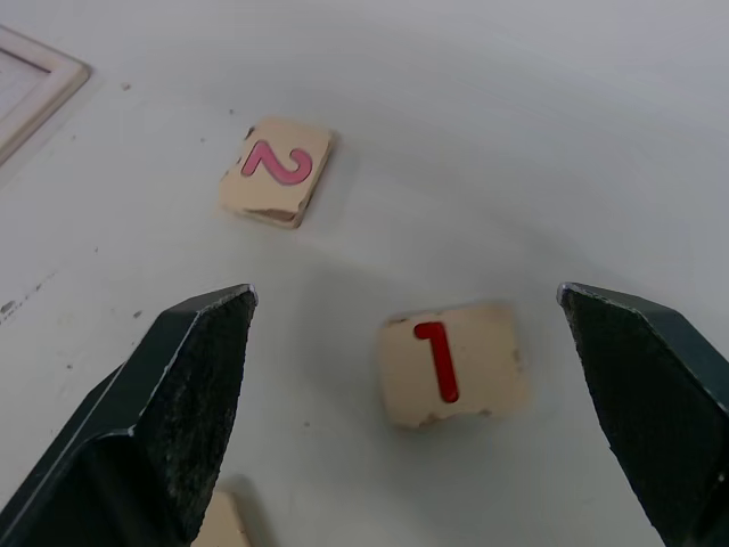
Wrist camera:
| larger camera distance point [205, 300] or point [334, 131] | point [334, 131] |
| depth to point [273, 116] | 0.15 metres |
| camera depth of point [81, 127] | 0.15 metres |
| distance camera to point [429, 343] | 0.11 metres |
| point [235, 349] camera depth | 0.09 metres |
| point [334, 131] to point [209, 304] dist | 0.09 metres |
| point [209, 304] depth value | 0.08 metres |
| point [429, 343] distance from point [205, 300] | 0.06 metres |
